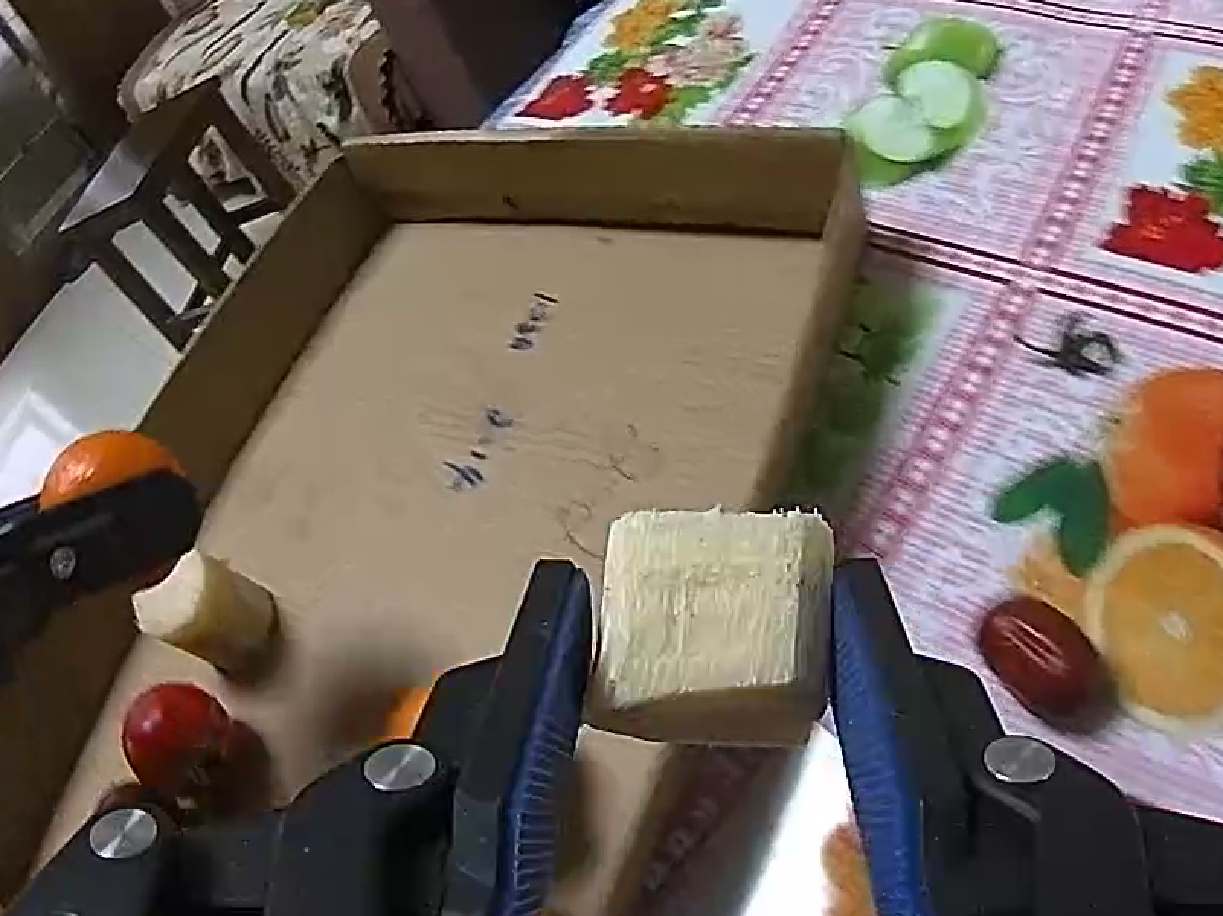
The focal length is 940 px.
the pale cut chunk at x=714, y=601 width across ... 2.7 cm
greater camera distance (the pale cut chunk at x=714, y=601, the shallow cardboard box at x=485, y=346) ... The shallow cardboard box
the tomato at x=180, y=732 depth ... 19.6 cm
